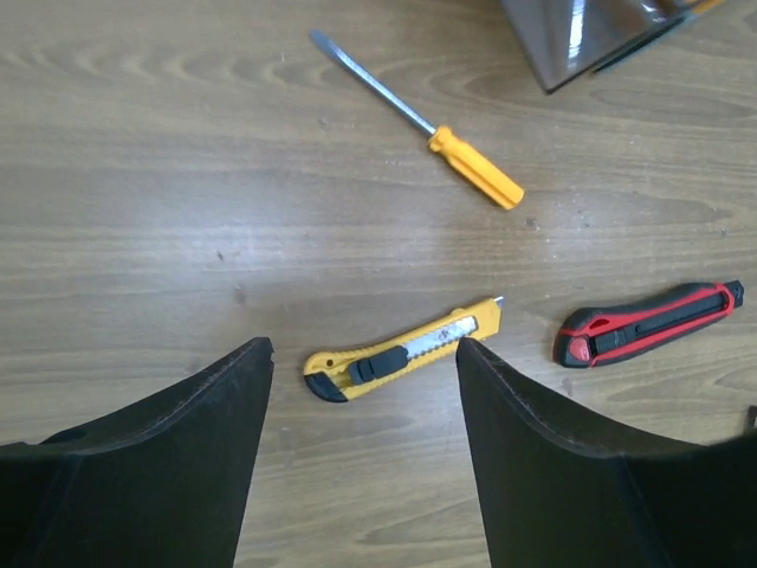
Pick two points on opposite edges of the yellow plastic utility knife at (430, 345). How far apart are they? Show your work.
Real size: about 12.6 cm
Edge pixels: (308, 384), (499, 324)
Apparent size = sqrt((499 - 308)^2 + (384 - 324)^2) = 200 px
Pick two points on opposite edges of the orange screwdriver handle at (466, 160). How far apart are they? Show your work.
Real size: about 6.7 cm
Edge pixels: (434, 134), (518, 202)
Apparent size = sqrt((518 - 434)^2 + (202 - 134)^2) = 108 px
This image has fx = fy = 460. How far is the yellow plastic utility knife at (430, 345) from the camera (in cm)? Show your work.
Distance = focal length * real size / apparent size = 460 * 12.6 / 200 = 29.0 cm
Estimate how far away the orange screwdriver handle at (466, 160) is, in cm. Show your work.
Distance = focal length * real size / apparent size = 460 * 6.7 / 108 = 28.5 cm
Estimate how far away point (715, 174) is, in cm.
35.0
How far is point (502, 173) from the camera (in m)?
0.286
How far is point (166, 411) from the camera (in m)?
0.088
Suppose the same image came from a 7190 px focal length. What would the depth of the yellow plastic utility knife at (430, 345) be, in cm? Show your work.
Distance = focal length * real size / apparent size = 7190 * 12.6 / 200 = 453.0 cm
